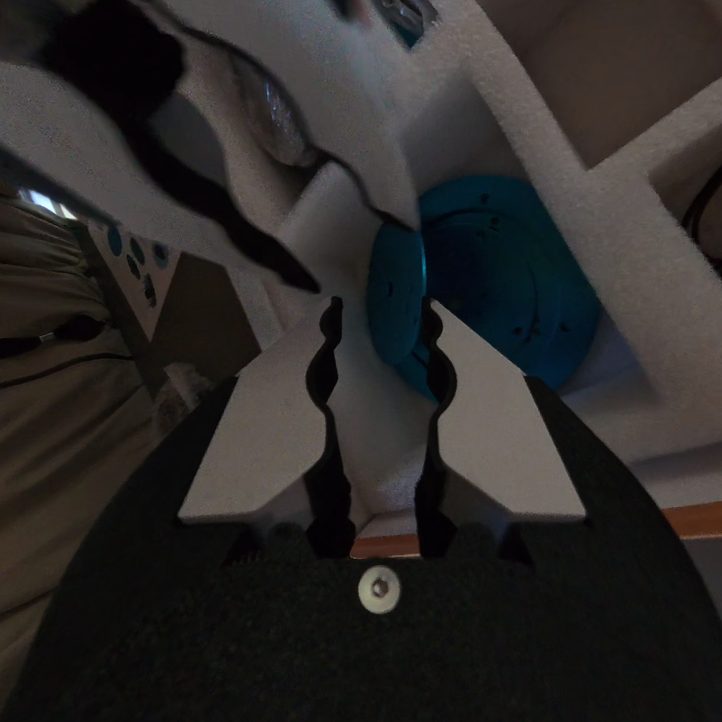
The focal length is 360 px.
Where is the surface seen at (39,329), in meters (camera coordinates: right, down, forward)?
(-0.368, -0.040, 0.447)

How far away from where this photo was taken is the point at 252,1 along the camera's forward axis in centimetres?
6.7

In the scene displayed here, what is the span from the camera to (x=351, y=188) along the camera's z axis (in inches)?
5.92

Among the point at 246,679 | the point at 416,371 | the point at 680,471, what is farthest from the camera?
the point at 416,371

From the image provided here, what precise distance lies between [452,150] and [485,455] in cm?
13.9

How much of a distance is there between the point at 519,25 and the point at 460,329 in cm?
12.3

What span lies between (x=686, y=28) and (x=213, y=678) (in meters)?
0.210

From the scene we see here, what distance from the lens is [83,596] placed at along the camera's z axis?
5.8 centimetres

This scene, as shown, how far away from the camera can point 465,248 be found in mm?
175

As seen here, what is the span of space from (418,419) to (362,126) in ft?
0.529

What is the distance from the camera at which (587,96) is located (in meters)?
0.133

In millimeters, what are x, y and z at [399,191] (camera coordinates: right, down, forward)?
(13, -54, 109)

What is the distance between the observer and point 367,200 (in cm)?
10.8

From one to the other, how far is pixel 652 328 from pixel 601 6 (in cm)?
13.1

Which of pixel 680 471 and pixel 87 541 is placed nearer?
pixel 87 541

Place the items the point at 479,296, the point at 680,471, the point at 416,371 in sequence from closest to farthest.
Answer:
the point at 680,471 → the point at 479,296 → the point at 416,371

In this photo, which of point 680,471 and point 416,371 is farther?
point 416,371

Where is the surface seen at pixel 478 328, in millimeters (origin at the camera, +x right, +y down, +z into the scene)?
(62, -18, 182)

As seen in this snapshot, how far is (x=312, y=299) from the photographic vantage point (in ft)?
0.613

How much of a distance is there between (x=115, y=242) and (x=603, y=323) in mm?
554

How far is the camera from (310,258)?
18.2 cm

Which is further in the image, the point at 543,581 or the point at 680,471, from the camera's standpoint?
the point at 680,471

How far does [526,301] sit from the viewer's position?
163 mm
